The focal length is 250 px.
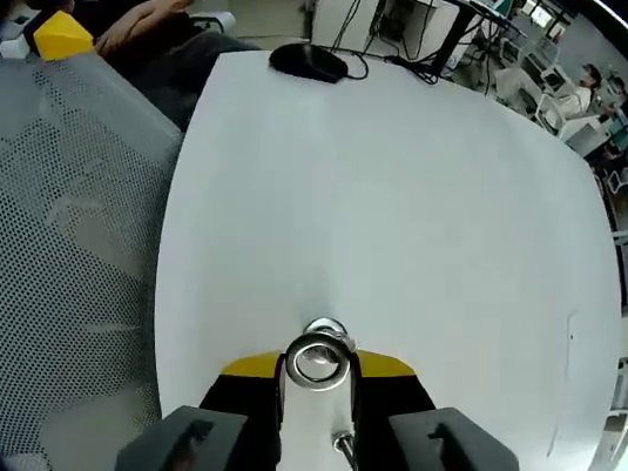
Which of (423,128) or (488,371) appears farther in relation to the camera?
(423,128)

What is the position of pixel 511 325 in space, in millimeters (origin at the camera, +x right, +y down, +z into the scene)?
(235, 104, 210)

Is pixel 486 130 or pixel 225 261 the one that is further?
pixel 486 130

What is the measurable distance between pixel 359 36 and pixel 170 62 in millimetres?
1389

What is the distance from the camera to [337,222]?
0.221 metres

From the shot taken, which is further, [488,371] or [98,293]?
[488,371]

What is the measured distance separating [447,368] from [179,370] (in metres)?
0.242

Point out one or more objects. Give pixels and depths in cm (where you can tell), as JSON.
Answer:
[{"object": "silver washer", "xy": [294, 363], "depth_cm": 11.3}, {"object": "grey mesh chair", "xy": [47, 257]}]

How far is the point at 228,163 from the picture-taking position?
0.747ft

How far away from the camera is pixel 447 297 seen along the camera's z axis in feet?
0.692

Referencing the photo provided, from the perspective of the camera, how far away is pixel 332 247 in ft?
0.697

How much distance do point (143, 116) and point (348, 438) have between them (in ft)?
1.157

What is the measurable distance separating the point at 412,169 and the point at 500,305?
0.188m

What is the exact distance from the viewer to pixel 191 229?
0.660ft

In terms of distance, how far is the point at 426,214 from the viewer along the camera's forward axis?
23.8cm

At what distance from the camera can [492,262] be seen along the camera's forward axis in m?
0.232

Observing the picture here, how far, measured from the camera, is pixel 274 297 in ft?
0.629

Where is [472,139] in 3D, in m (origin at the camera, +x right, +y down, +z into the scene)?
(0.239, -0.147, 0.299)
